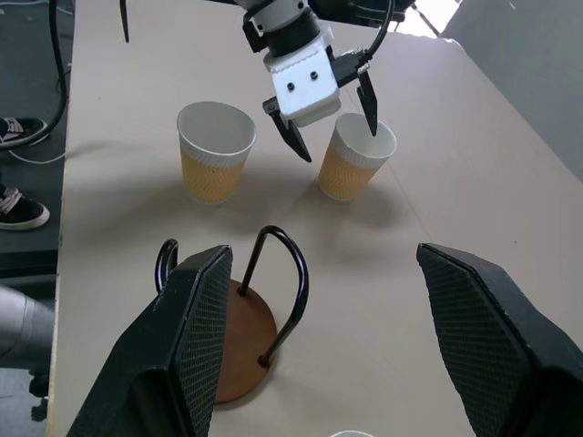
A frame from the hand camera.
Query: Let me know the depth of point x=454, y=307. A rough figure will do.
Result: 0.08 metres.
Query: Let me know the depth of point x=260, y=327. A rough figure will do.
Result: 0.32 metres.
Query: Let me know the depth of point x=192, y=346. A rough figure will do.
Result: 0.07 metres.
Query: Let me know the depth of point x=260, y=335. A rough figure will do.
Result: 0.31 metres.
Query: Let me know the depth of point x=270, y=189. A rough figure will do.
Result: 0.42 metres.
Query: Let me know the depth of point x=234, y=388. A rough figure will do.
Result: 0.28 metres.
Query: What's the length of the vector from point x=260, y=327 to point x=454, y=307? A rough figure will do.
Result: 0.25 metres.
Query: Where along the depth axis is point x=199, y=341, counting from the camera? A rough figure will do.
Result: 0.07 metres.
